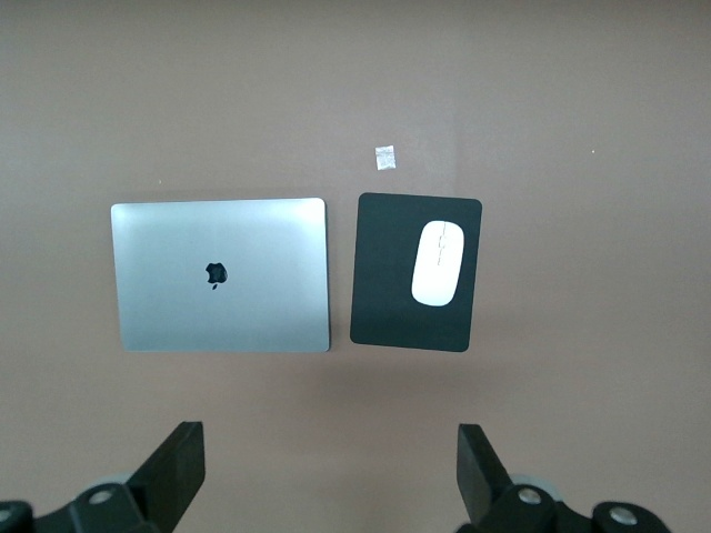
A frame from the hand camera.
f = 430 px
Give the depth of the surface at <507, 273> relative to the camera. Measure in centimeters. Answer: approx. 57.6 cm
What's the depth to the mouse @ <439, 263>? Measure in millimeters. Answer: approx. 582 mm
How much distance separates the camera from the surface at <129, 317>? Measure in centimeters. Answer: approx. 62.1 cm
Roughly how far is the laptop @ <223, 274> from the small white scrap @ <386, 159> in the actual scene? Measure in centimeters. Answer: approx. 27.3 cm
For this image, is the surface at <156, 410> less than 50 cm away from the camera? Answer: no
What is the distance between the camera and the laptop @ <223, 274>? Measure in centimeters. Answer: approx. 59.9 cm
